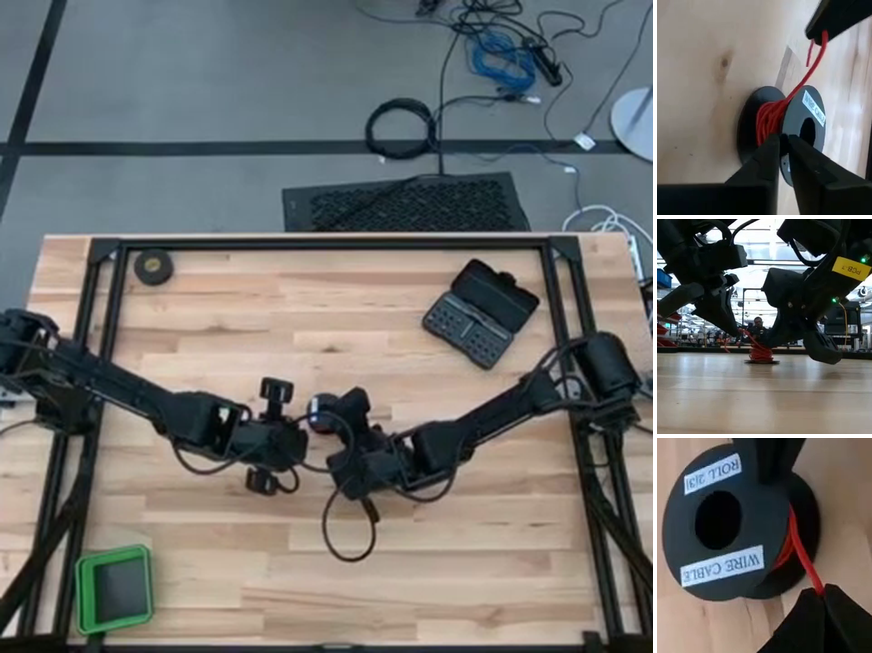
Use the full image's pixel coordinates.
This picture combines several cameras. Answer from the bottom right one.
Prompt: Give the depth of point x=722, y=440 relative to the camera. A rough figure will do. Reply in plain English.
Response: The camera sees point x=722, y=440 at a depth of 206 millimeters.

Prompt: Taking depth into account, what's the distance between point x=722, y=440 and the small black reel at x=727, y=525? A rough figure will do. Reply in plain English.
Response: Measured in 3D, the distance from point x=722, y=440 to the small black reel at x=727, y=525 is 70 millimeters.

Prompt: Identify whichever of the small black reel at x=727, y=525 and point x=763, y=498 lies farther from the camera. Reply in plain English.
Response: In this photo, of the small black reel at x=727, y=525 and point x=763, y=498, the more distant one is the small black reel at x=727, y=525.

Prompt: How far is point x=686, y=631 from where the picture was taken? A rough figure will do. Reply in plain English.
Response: Point x=686, y=631 lies at roughly 199 millimeters from the camera.

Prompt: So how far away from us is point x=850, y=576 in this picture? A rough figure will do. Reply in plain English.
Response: The camera is separated from point x=850, y=576 by 158 millimeters.

